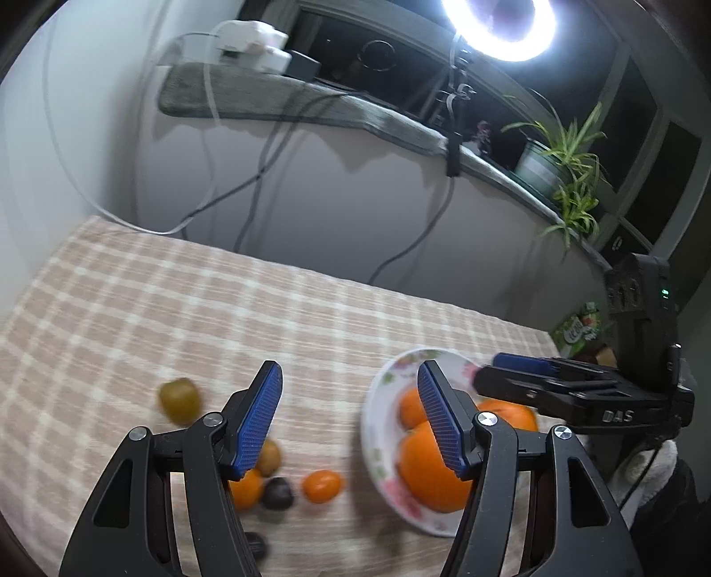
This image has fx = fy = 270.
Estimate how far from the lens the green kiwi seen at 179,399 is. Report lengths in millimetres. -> 144 mm
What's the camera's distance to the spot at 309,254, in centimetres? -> 48.3 cm
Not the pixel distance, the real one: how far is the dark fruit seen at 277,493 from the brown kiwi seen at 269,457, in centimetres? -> 2.5 cm
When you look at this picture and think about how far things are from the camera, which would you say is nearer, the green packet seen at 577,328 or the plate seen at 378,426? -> the plate
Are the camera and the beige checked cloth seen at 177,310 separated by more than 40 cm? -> no
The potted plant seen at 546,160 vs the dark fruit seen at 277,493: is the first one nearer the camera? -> no
